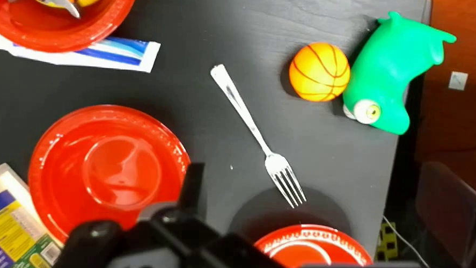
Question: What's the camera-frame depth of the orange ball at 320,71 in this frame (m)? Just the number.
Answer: 0.399

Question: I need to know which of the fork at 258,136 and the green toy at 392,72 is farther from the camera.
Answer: fork

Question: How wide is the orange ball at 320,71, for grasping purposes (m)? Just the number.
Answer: 0.063

